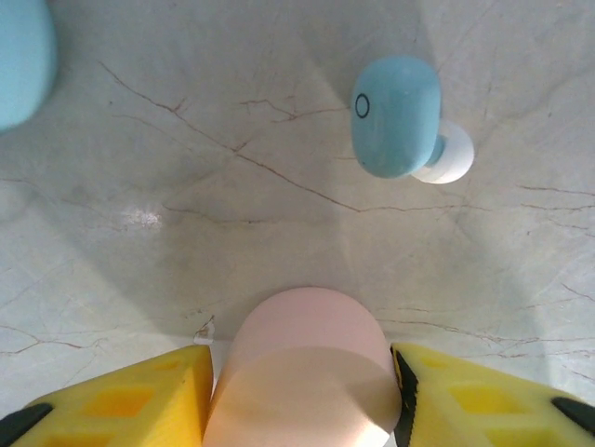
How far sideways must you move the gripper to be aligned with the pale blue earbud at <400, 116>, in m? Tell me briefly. Measured left/right from the fingertips, the pale blue earbud at <400, 116> sits 0.017 m right.
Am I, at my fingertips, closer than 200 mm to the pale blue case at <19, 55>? Yes
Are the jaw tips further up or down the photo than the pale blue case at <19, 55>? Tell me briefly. In the photo, the jaw tips appear further down.
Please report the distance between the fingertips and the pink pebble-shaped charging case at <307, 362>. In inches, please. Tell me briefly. The distance separating the pink pebble-shaped charging case at <307, 362> from the fingertips is 0.5 in.
